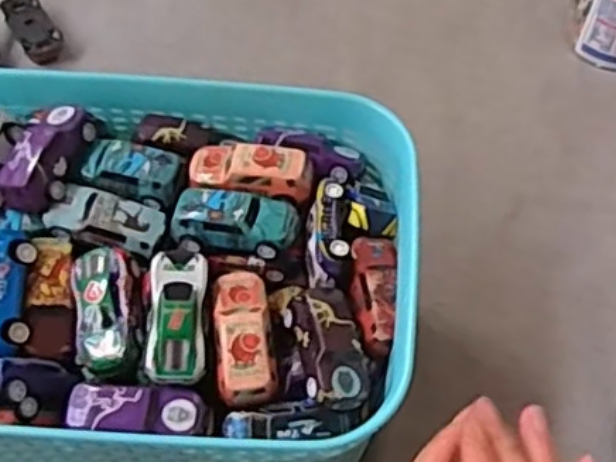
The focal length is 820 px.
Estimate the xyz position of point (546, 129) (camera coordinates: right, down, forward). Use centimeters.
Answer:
(18.5, -7.8, 63.4)

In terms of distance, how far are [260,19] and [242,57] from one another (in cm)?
4.4

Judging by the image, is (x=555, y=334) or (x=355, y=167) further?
(x=555, y=334)

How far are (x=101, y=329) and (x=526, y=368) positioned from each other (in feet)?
0.875

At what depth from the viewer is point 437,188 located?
585 millimetres

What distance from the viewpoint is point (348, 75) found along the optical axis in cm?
64.7

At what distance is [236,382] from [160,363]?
0.117 ft

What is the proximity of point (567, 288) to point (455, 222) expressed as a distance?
88 millimetres

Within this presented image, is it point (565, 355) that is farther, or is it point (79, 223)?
point (565, 355)

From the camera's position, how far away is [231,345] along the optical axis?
38.4cm

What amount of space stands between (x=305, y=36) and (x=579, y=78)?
0.223 m

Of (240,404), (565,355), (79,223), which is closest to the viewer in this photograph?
(240,404)

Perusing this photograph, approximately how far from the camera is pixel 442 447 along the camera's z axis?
0.343m

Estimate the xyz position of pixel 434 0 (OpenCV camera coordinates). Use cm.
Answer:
(10.6, -19.0, 69.4)

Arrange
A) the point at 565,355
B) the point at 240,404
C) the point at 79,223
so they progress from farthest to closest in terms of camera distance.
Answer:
1. the point at 565,355
2. the point at 79,223
3. the point at 240,404

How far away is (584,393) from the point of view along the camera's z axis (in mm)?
499

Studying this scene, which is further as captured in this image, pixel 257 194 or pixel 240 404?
pixel 257 194

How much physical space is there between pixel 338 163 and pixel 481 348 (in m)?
0.157

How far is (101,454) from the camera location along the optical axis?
386 millimetres

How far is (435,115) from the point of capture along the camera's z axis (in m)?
0.627

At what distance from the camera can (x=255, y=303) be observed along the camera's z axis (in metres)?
0.396

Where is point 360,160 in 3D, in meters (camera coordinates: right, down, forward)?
(0.030, -0.039, 0.465)

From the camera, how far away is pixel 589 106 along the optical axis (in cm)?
64.7
